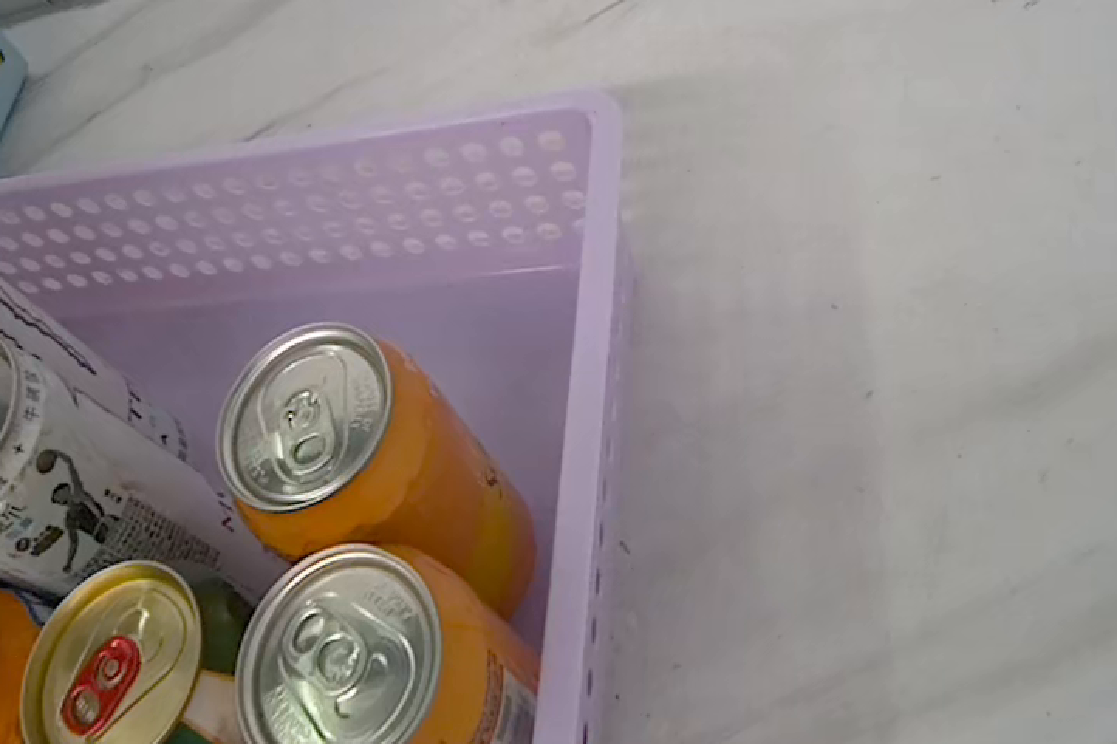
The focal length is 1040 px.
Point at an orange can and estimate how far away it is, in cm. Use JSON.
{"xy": [392, 678], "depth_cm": 24.3}
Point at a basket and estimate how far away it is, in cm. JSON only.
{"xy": [444, 232], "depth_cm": 42.0}
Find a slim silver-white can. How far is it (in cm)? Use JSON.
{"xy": [0, 470], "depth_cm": 28.1}
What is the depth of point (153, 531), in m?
0.323
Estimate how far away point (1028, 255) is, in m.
0.361
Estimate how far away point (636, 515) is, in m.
0.364
